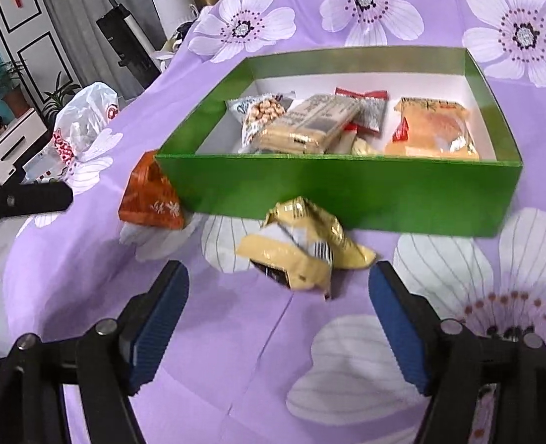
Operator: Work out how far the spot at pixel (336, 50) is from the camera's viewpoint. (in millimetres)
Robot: Roughly 300 millimeters.
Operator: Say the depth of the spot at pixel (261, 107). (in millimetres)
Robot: Around 286 millimeters.
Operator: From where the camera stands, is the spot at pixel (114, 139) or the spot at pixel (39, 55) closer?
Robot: The spot at pixel (114, 139) is in front.
